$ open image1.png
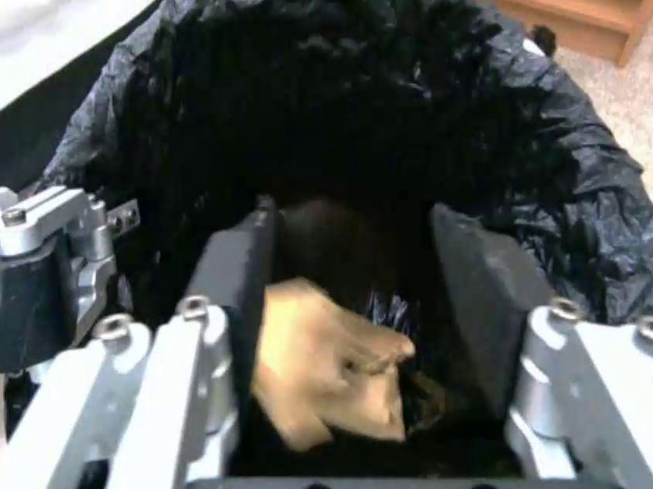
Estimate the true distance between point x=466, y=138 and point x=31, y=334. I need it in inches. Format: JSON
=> {"result_in": 9.0}
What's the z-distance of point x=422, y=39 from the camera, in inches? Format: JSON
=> {"result_in": 8.9}
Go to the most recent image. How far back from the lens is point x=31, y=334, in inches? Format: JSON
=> {"result_in": 4.9}
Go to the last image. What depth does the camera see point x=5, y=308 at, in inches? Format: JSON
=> {"result_in": 4.7}
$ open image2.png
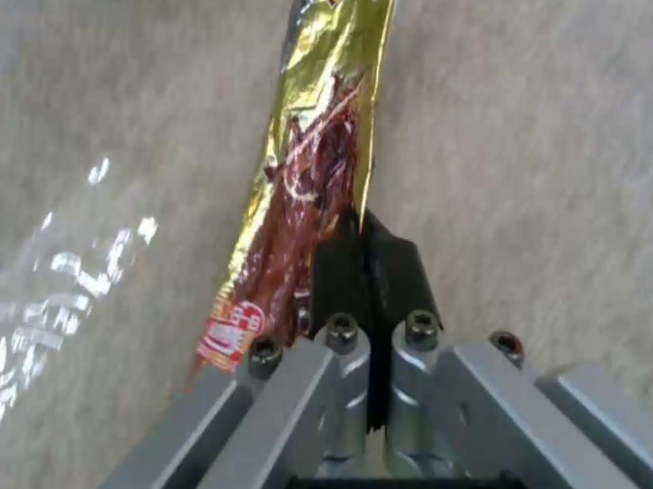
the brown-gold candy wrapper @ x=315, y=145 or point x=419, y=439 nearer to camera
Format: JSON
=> {"result": "point x=419, y=439"}
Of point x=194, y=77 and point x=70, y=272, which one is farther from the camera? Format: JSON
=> {"result": "point x=194, y=77"}
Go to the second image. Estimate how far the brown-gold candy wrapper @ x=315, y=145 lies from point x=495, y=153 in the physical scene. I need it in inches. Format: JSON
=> {"result_in": 3.9}
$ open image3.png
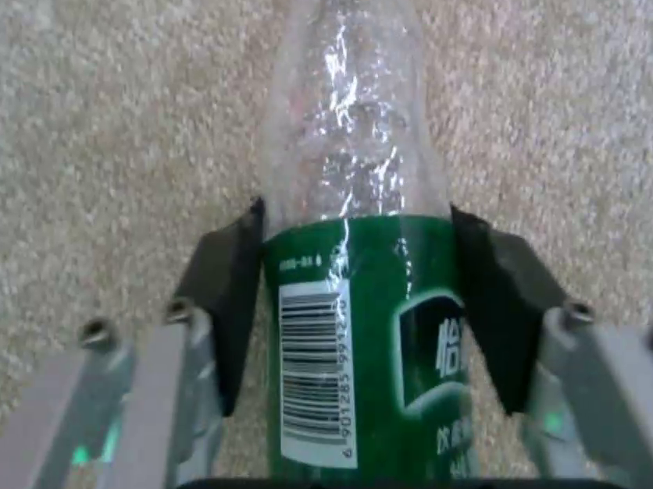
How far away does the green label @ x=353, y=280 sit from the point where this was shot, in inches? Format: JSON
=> {"result_in": 3.9}
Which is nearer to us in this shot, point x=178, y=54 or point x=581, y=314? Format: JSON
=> {"result": "point x=581, y=314"}
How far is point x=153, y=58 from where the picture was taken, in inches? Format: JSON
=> {"result_in": 5.5}
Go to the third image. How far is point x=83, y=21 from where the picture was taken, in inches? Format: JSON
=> {"result_in": 5.3}
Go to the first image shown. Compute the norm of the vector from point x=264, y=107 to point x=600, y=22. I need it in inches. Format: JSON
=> {"result_in": 34.5}
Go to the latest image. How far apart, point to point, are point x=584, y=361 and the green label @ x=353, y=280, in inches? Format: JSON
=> {"result_in": 2.0}
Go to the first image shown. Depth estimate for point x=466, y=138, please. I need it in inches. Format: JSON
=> {"result_in": 9.3}
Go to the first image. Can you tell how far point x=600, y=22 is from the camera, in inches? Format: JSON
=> {"result_in": 31.6}
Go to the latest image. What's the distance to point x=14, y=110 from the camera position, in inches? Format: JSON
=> {"result_in": 5.1}
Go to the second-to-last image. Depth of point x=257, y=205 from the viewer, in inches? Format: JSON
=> {"result_in": 6.4}
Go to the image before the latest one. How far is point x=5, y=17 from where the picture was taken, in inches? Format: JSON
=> {"result_in": 8.3}
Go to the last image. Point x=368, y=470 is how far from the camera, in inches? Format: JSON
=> {"result_in": 3.7}
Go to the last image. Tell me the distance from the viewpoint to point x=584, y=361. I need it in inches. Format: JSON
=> {"result_in": 2.9}
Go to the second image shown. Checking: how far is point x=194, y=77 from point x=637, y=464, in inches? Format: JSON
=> {"result_in": 8.2}
